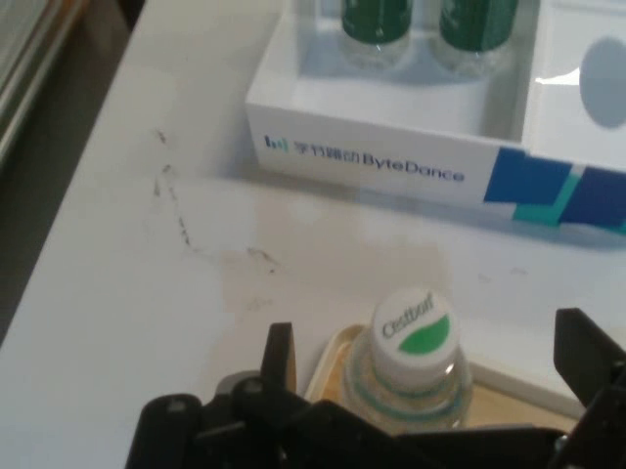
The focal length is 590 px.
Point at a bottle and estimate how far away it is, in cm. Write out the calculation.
Position in the image: (377, 24)
Edge pixels: (342, 34), (408, 34)
Apparent size = 408 - 342 = 66 px
Physical size ≈ 5.7 cm
Distance = focal length · physical size / apparent size = 590 · 5.7 / 66 = 51.0 cm
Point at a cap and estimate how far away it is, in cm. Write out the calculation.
Position in the image: (414, 331)
Edge pixels: (408, 288), (421, 386)
Apparent size = √((421 - 408)² + (386 - 288)²) = 99 px
Physical size ≈ 3.6 cm
Distance = focal length · physical size / apparent size = 590 · 3.6 / 99 = 21.5 cm
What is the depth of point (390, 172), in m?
0.45
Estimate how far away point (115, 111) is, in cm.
54.0
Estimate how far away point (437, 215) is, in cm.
46.3
